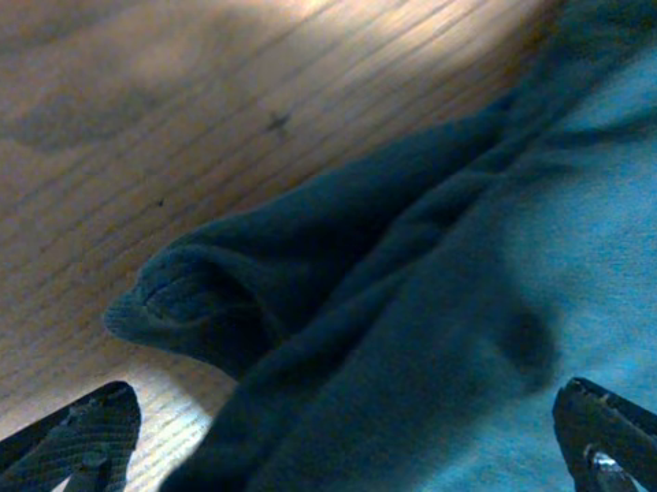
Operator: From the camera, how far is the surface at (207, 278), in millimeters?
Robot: ~94 mm
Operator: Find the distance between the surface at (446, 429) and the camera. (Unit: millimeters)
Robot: ~79 mm
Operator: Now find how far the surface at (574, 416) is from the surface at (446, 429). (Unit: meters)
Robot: ~0.029 m
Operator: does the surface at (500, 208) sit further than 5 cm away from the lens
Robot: yep
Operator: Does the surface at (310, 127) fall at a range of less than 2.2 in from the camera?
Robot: nope
